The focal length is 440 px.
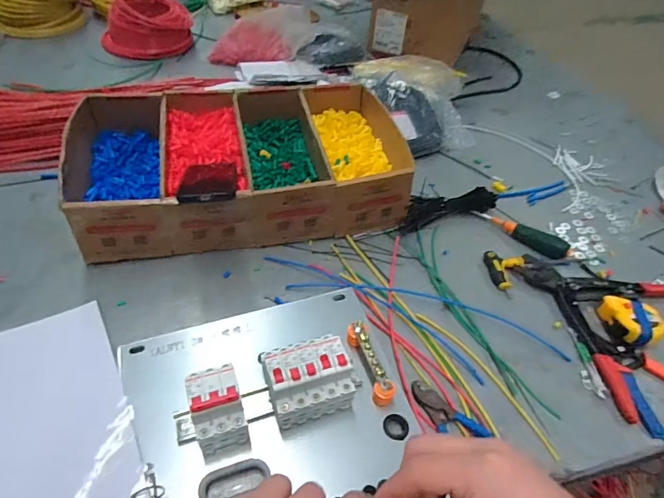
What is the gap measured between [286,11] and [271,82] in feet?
0.810

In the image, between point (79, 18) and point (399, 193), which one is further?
point (79, 18)

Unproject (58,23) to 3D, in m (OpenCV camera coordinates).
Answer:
(-0.811, -0.670, 1.294)

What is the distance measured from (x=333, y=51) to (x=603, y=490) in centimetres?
119.9

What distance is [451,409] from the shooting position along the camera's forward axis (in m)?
0.541

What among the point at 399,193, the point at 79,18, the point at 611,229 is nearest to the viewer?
the point at 399,193

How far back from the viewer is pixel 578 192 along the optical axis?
0.902 m

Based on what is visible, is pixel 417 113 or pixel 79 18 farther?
pixel 79 18

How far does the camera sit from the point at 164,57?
4.057 ft

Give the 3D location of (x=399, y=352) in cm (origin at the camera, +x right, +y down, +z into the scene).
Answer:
(9.0, 13.9, 58.9)

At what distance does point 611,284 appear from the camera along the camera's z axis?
2.376ft

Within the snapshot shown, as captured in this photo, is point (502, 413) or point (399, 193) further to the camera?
point (399, 193)

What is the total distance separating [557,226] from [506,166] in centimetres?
18.0

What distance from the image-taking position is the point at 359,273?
2.252 feet

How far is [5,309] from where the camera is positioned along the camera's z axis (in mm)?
594

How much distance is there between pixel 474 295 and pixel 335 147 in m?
0.362

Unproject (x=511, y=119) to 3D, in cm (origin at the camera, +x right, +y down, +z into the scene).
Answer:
(44.8, -32.4, 112.7)

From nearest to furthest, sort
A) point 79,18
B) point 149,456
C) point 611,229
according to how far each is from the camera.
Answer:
point 149,456
point 611,229
point 79,18

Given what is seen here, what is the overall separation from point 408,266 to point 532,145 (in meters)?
0.542

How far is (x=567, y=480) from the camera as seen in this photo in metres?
0.507

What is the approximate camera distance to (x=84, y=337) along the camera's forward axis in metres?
0.552

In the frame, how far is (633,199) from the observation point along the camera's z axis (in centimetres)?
90.1

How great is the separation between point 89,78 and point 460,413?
44.44 inches
